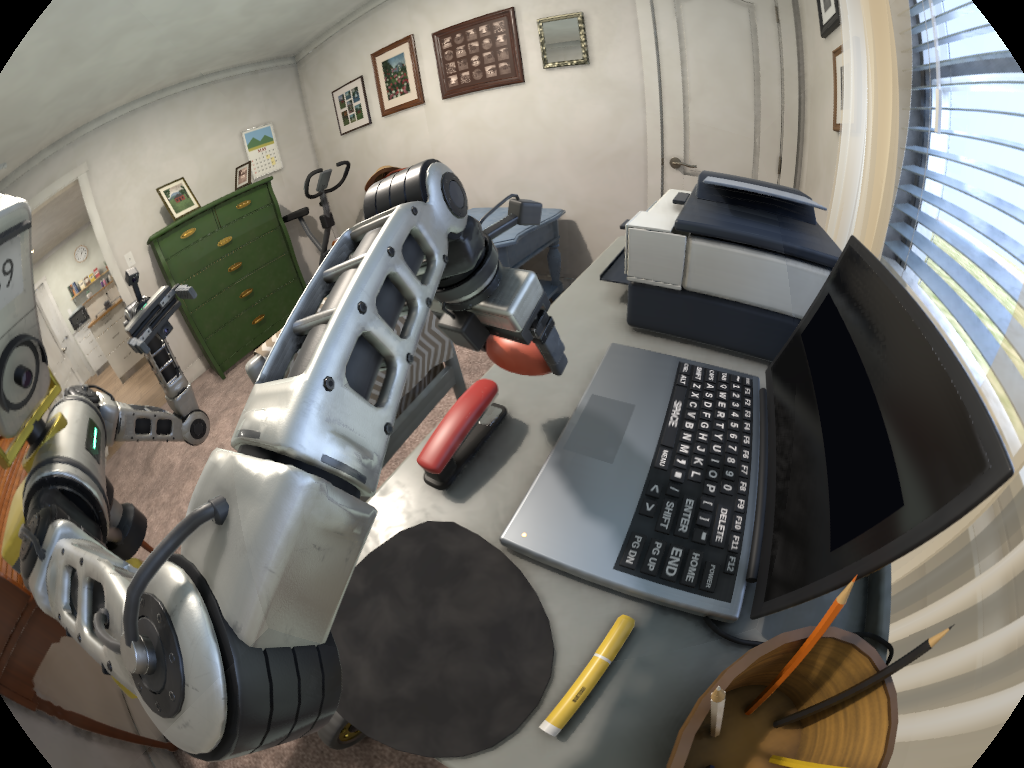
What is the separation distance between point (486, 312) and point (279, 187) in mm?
3487

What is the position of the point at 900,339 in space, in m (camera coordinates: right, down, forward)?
(0.302, -0.035, 0.161)

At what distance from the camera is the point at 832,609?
0.123m

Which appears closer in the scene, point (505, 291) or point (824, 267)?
point (505, 291)

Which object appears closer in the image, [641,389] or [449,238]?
[449,238]

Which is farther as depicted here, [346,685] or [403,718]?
[346,685]

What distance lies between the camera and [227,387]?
2077 mm

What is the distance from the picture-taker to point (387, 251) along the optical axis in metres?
0.161

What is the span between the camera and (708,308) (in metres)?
0.498

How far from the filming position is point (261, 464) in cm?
10.1

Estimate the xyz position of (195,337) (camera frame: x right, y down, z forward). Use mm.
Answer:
(-2502, -368, 2066)

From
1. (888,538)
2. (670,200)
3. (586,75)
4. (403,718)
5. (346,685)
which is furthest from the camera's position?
(586,75)

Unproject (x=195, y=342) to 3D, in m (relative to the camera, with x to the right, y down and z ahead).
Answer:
(-2.677, -0.351, 2.214)

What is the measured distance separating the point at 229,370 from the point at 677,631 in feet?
10.358

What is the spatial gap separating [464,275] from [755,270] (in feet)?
1.391

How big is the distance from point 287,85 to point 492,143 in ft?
7.606

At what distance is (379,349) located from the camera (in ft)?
0.525

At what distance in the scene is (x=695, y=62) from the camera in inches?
41.79

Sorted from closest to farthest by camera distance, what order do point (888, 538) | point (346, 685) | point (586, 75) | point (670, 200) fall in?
point (888, 538), point (346, 685), point (670, 200), point (586, 75)

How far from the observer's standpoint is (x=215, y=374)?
7.429ft

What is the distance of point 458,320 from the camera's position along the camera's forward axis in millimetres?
300

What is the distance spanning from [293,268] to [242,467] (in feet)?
10.273

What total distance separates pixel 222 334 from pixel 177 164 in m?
1.510
